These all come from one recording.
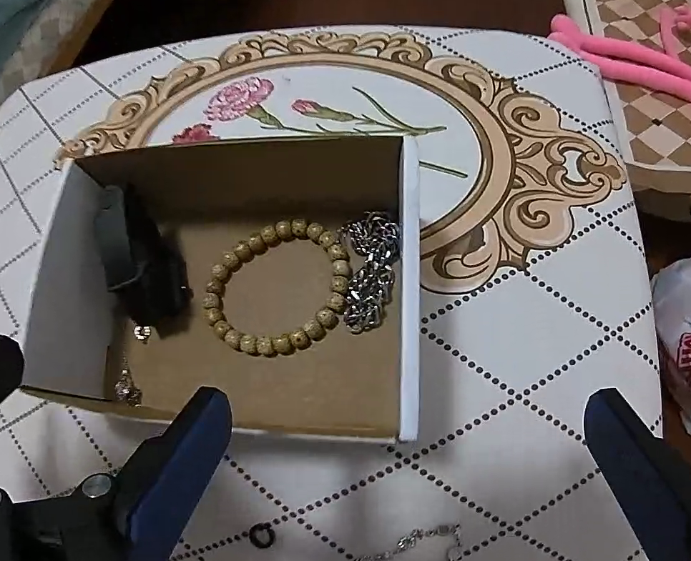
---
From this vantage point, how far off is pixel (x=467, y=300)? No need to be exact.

9 in

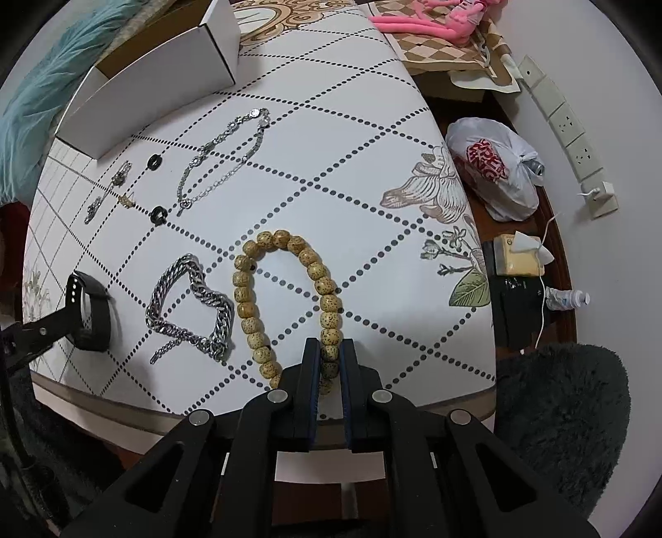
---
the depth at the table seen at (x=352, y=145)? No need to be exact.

6 in

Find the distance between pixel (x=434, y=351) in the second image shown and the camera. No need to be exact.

5 in

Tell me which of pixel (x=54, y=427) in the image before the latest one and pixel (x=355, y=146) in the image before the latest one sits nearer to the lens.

pixel (x=355, y=146) in the image before the latest one

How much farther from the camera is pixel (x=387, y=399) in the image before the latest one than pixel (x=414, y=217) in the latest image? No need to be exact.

3 in

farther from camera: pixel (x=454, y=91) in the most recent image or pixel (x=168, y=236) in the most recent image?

pixel (x=454, y=91) in the most recent image

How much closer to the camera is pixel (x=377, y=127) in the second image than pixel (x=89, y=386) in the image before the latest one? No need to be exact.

3 in

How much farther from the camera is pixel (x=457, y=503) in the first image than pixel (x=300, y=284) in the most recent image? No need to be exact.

2 in

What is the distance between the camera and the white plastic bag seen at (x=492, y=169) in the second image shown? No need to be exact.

16 in

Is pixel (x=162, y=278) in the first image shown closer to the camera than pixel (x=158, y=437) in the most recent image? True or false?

false

